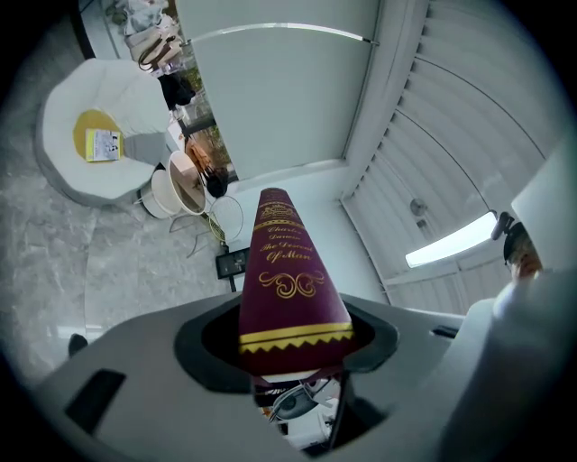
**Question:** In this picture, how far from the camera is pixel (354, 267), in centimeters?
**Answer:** About 228.1 centimeters

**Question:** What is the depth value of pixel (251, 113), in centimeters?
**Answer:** About 112.7 centimeters

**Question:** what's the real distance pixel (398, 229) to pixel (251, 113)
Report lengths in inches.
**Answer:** About 96.9 inches

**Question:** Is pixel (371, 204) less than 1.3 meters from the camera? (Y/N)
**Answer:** N

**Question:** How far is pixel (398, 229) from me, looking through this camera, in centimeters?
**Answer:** About 173.3 centimeters

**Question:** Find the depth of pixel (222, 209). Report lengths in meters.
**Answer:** About 2.021 meters

